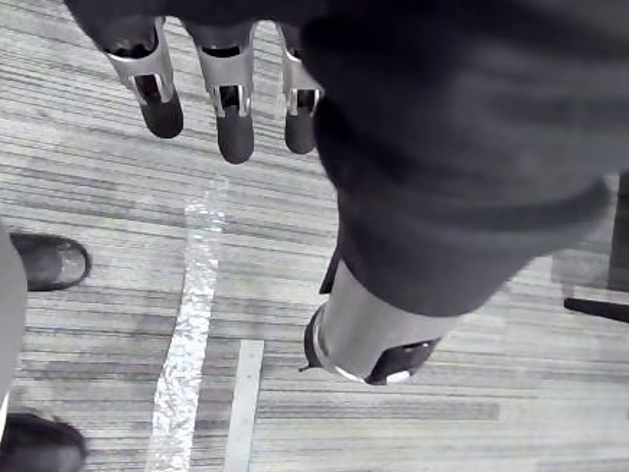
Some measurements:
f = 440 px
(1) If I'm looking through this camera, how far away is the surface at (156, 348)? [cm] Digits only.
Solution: 54.2
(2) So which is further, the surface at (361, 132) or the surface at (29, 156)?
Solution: surface at (29, 156)
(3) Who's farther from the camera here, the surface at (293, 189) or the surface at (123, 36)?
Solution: surface at (293, 189)
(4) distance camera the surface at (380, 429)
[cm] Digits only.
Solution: 67.2
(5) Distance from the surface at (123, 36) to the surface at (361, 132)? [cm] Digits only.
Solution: 6.9
